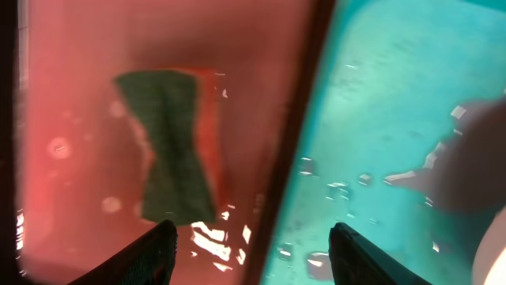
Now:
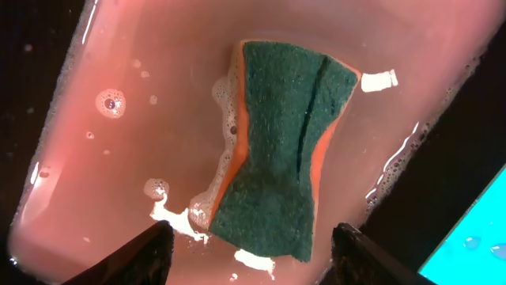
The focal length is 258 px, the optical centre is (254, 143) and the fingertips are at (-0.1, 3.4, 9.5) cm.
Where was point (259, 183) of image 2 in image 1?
[157, 174]
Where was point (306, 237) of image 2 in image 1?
[205, 205]
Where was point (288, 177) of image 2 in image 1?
[176, 164]
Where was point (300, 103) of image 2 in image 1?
[157, 109]
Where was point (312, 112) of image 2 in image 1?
[170, 113]
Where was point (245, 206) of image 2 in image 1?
[154, 193]
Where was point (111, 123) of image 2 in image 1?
[63, 161]
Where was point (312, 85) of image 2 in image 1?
[157, 95]
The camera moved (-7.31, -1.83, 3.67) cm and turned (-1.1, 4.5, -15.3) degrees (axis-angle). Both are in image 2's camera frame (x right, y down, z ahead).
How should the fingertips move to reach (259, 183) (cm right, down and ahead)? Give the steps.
Match in image 1: (157, 174)
Lens distortion: small
With the camera's turn undone = (157, 174) rotated by (1.1, -4.5, 15.3) degrees = (129, 140)
Shift in x = 129 - 259 = -130 px
Pixels from centre = 129 - 254 = -125 px
Depth = (focal length × move right - pixels from centre × move ahead) / shift = (258 × (-7.31) - (-125) × 3.67) / (-130) = (-1885.98 - (-458.75)) / (-130) = -1427.23 / (-130) = 11.0 cm
Right of the camera = (x - centre x) × depth / focal length = (259 - 254) × 11.0 / 258 = 0.2 cm
Down from the camera = (y - centre y) × depth / focal length = (183 - 143) × 11.0 / 258 = 1.7 cm
Offset = (right, down, depth) - fingertips = (0.2, 1.7, 11.0) - (-0.1, 3.4, 9.5) = (0.3, -1.7, 1.5) cm
Would closing now pinch that exact spot? no
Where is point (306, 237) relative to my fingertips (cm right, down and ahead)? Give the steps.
Match in image 1: (205, 205)
Lens distortion: small
With the camera's turn undone = (205, 205) rotated by (1.1, -4.5, 15.3) degrees = (170, 183)
Shift in x = 170 - 306 = -136 px
Pixels from centre = 170 - 254 = -84 px
Depth = (focal length × move right - pixels from centre × move ahead) / shift = (258 × (-7.31) - (-84) × 3.67) / (-136) = (-1885.98 - (-308.28)) / (-136) = -1577.7 / (-136) = 11.6 cm
Right of the camera = (x - centre x) × depth / focal length = (306 - 254) × 11.6 / 258 = 2.3 cm
Down from the camera = (y - centre y) × depth / focal length = (237 - 143) × 11.6 / 258 = 4.2 cm
Offset = (right, down, depth) - fingertips = (2.3, 4.2, 11.6) - (-0.1, 3.4, 9.5) = (2.4, 0.8, 2.1) cm
Would closing now pinch that exact spot? maybe
